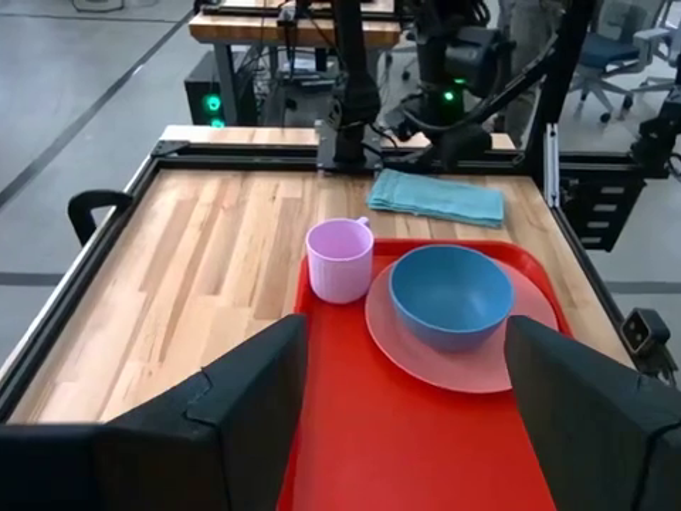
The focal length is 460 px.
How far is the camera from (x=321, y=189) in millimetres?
845

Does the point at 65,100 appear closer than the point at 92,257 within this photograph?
No

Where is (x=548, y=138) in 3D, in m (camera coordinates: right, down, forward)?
(0.378, -0.213, 0.811)

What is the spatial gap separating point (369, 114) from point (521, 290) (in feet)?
1.338

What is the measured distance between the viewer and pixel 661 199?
7.446 feet

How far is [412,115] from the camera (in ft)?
2.070

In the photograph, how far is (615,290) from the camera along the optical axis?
176.3 centimetres

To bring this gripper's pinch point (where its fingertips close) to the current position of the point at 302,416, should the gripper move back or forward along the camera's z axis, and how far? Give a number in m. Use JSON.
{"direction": "forward", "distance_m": 0.392}

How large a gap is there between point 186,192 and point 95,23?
4091mm

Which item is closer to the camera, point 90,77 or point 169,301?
point 169,301

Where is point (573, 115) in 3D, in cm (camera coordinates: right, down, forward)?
(156.2, -93.5, 296.6)

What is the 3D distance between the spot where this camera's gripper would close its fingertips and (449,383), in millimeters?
430

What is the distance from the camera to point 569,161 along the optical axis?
0.891m

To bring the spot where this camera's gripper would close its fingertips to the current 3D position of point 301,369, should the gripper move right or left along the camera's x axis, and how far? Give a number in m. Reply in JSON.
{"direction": "left", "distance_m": 0.026}

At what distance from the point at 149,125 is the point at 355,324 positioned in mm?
2477

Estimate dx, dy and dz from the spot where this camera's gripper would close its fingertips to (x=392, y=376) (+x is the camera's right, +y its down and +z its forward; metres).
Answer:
(0.044, 0.122, 0.425)

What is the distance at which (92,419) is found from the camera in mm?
504

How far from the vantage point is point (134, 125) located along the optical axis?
2659 mm

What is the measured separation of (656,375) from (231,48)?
1.869 meters

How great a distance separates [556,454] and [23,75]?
3918mm

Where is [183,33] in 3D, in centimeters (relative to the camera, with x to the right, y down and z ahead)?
(-129.3, -184.1, 389.8)

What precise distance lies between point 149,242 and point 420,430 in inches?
19.50

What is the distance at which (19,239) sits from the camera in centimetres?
192.2

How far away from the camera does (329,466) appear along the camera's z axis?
0.458m

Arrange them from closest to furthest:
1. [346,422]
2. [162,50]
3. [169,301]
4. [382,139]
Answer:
[346,422] < [169,301] < [382,139] < [162,50]

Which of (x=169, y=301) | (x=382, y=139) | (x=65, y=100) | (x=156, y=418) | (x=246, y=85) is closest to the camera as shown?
(x=156, y=418)

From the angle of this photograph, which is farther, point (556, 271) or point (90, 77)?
point (90, 77)
